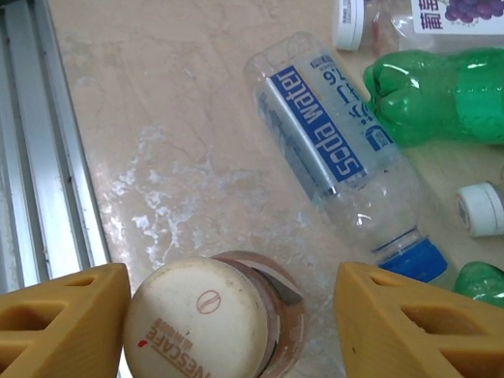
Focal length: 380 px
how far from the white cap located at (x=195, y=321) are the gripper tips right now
1.5 cm
